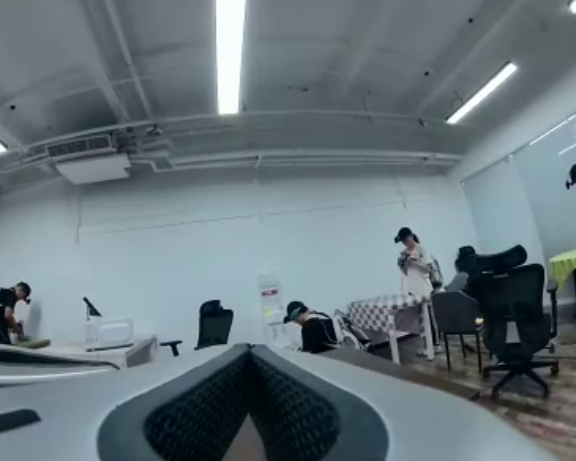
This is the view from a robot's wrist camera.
1. What's the depth to the spot at pixel (430, 215)? Use feet. Reply in plain English.
The photo places the spot at pixel (430, 215) at a depth of 13 ft.
2. Between the spot at pixel (311, 146) and the spot at pixel (125, 217), what's closest to the camera? Reply in plain English.
Comparing the spot at pixel (311, 146) and the spot at pixel (125, 217), the smaller distance from the camera belongs to the spot at pixel (125, 217).
3. Could you estimate how far the spot at pixel (357, 84) is from the camera? Use feet. Reply in plain English.
Measured from the camera, the spot at pixel (357, 84) is 11 ft away.
4. How far away does the spot at pixel (100, 261) sit from the point where this was shot? Use feet. Reply in plain English.
In this image, the depth of the spot at pixel (100, 261) is roughly 8 ft.
5. Is the spot at pixel (267, 310) in excess of 4.1 ft from the lens? Answer yes or no.
Yes
6. What distance is the spot at pixel (324, 248) from the camera at? Use feet. Reply in plain English.
The distance between the lens and the spot at pixel (324, 248) is 11 ft.
